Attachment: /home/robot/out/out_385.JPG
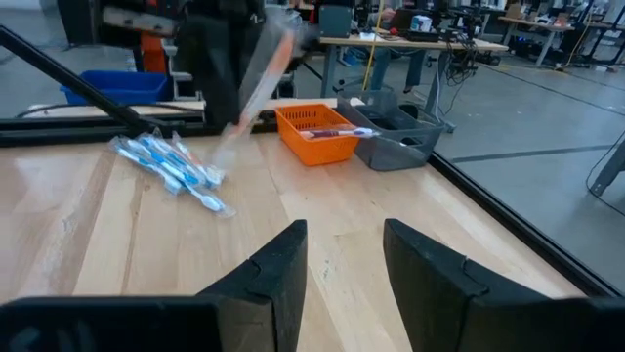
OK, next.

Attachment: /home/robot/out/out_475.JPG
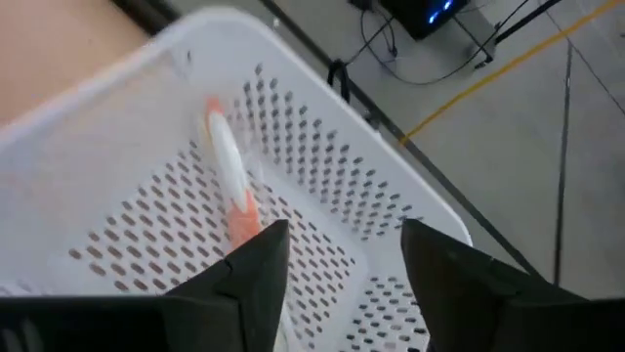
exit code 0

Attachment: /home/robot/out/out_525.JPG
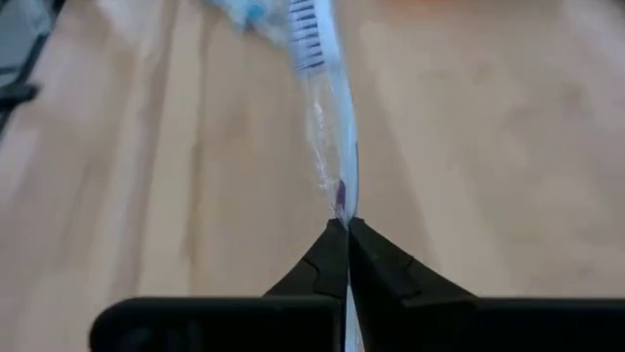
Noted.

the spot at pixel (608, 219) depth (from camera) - 0.24 meters
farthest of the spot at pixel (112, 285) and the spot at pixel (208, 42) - the spot at pixel (208, 42)
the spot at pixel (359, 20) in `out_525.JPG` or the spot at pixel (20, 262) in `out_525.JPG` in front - the spot at pixel (20, 262) in `out_525.JPG`
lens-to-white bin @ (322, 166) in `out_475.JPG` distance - 0.20 meters
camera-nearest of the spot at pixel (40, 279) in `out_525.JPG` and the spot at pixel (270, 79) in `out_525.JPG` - the spot at pixel (40, 279) in `out_525.JPG`
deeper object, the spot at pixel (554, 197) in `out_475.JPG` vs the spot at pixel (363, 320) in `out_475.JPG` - the spot at pixel (554, 197) in `out_475.JPG`
